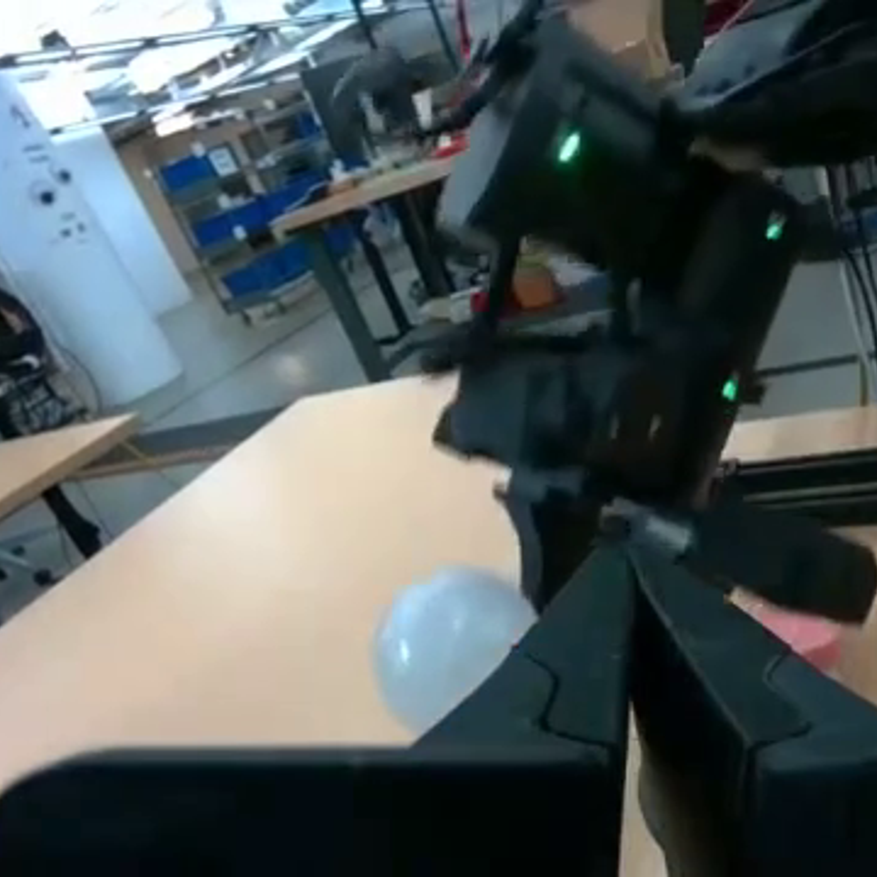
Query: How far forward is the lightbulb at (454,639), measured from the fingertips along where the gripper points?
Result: 6.1 in
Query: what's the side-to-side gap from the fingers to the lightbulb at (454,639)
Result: 1.9 in to the left
